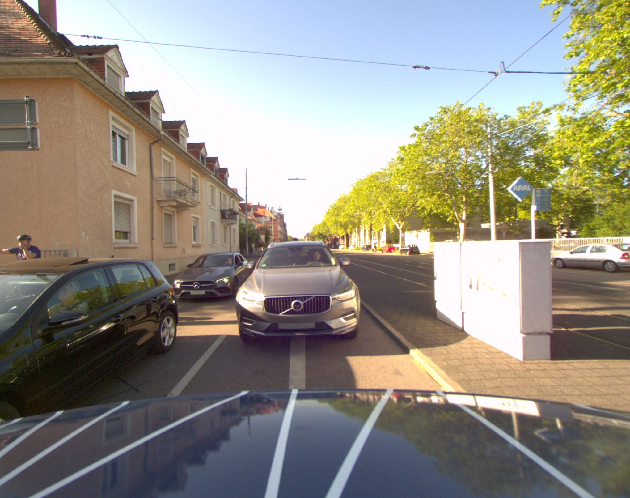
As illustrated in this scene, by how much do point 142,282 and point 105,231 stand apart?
8.34 m

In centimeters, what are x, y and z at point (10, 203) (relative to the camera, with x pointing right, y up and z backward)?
(-998, 147, -849)

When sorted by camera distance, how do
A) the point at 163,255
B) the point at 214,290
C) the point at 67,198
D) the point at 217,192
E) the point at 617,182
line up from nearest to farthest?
the point at 214,290
the point at 67,198
the point at 163,255
the point at 217,192
the point at 617,182

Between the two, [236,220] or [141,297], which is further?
[236,220]

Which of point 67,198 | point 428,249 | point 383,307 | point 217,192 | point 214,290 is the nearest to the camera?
point 383,307

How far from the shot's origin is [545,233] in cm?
4335

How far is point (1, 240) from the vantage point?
8.48 m

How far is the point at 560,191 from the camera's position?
160 feet

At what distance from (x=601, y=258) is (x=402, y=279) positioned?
11.2m

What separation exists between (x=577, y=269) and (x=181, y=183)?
22.7 meters

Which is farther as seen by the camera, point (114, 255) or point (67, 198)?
point (114, 255)

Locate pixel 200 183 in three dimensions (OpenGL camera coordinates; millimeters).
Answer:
(-8663, 4906, -20379)

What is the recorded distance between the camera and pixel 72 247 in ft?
28.3

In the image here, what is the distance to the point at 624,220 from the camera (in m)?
22.2

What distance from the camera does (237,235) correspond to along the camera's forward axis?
32.7 meters

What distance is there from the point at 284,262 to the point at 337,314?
9.12 ft

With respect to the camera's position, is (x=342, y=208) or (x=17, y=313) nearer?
(x=17, y=313)

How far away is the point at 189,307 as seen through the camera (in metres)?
7.80

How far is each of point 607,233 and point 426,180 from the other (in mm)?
13788

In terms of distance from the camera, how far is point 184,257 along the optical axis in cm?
1744

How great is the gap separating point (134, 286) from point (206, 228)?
754 inches

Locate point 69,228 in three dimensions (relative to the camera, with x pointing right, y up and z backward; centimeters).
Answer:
(-808, 67, -864)

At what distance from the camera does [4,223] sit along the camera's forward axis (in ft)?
27.8
